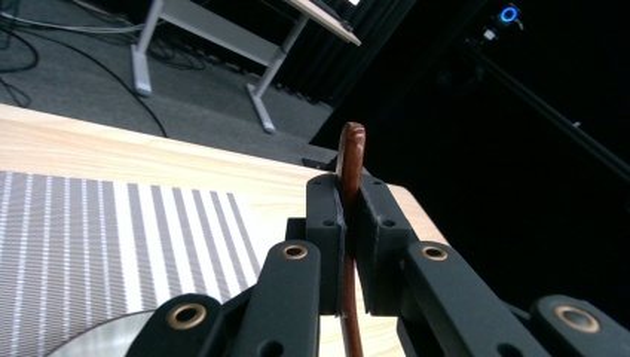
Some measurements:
What is the direct line distance between point [192, 106] and the handle at pixel [351, 159]? Answer: 185 centimeters
Along the viewing direction, how far away is the handle at pixel [351, 159]? Answer: 10 centimeters
Looking at this photo, what's the depth of point [363, 192]? Answer: 9 centimeters
Tell me the depth offset from point [393, 322] to point [192, 106]. Answer: 134 centimeters
